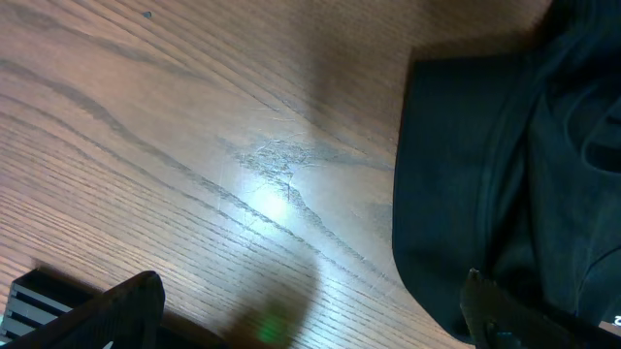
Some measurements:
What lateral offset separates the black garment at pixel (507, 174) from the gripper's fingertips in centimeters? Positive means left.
-13.8
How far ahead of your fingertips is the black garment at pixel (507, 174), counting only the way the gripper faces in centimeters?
12.8
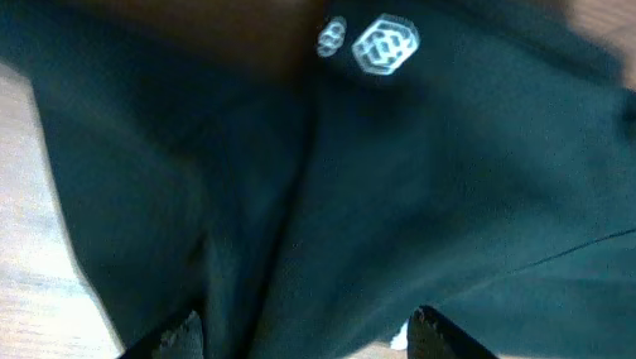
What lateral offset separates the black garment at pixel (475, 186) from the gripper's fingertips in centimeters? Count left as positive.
-7.8
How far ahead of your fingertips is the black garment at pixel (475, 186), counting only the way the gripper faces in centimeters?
9.7
